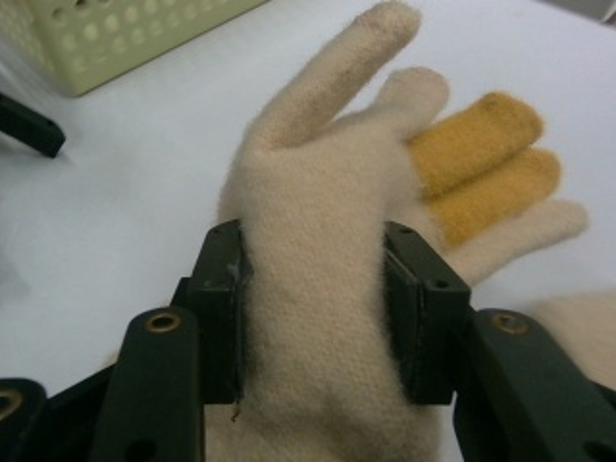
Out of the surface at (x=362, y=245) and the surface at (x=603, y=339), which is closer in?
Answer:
The surface at (x=362, y=245) is in front.
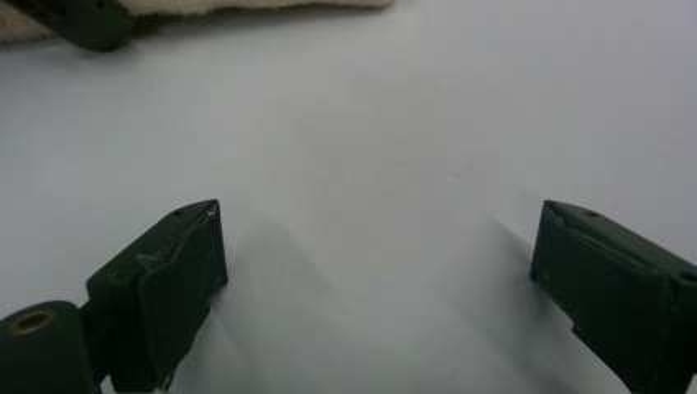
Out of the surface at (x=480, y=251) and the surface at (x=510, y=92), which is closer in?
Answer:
The surface at (x=480, y=251) is in front.
